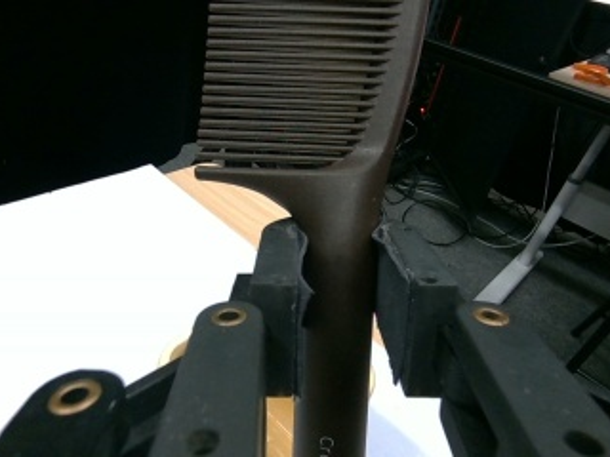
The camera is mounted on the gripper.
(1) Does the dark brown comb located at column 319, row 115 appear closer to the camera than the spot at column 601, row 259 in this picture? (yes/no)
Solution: Yes.
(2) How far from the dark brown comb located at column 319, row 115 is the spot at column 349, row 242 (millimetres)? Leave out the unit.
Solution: 29
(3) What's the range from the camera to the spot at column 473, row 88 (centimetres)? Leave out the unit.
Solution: 158.0
